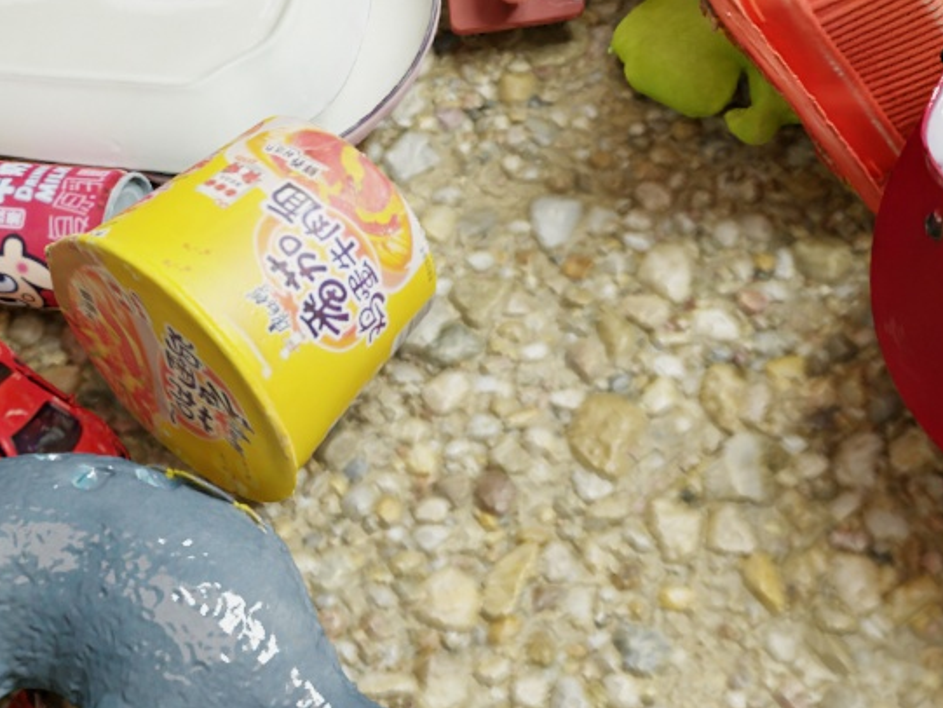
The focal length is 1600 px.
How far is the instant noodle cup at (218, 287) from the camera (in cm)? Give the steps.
Edges: (119, 400), (405, 200)
True span ≈ 14.5 cm
Apparent span = √((405 - 119)² + (400 - 200)²) = 349 px
Distance = focal length · true span / apparent span = 1600 · 14.5 / 349 = 66.5 cm
